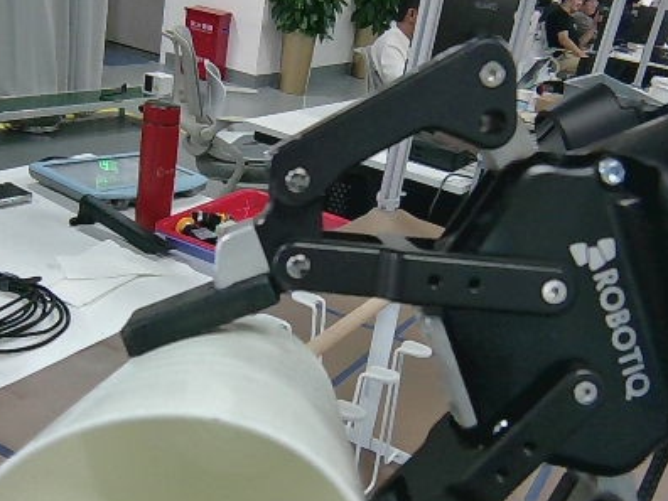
What's the camera's distance to the point at (520,478)?
18.9 cm
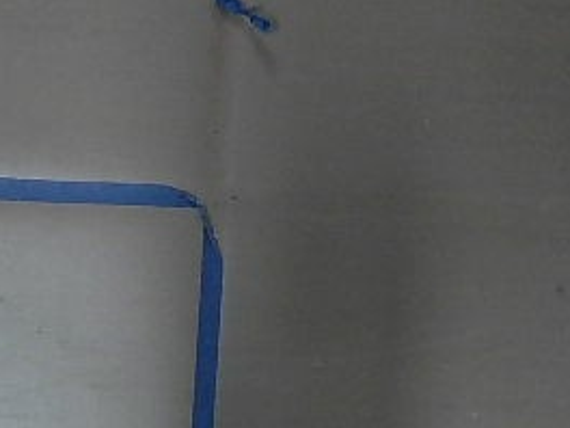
What's the camera's distance to the point at (454,327)?
47.1 cm
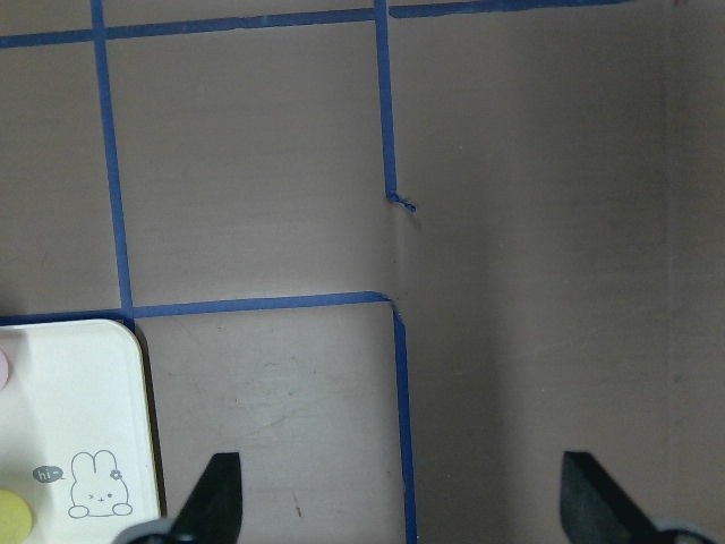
What's the camera's distance to the point at (88,76)?
44.9 cm
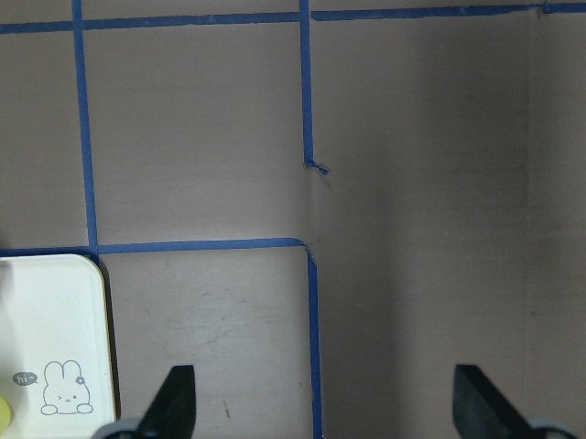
What's the camera's distance to the point at (526,349)?
47.9 cm
